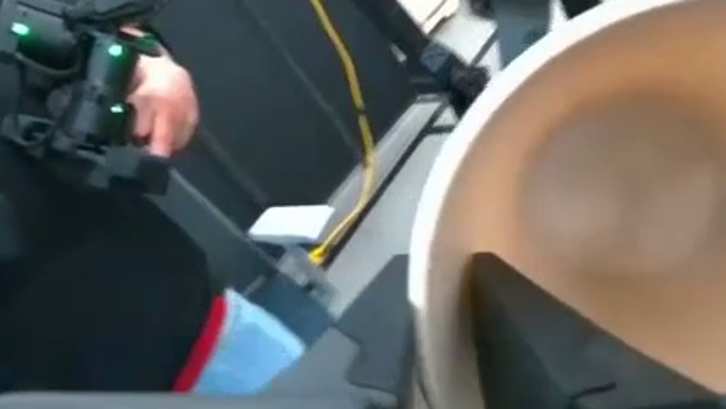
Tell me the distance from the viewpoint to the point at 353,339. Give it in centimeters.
7.2cm
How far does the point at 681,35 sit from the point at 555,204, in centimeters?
5.5cm
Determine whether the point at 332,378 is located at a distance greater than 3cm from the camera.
yes
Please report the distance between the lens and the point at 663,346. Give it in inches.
4.9in
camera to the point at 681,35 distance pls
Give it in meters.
0.090m
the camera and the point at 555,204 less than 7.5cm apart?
no
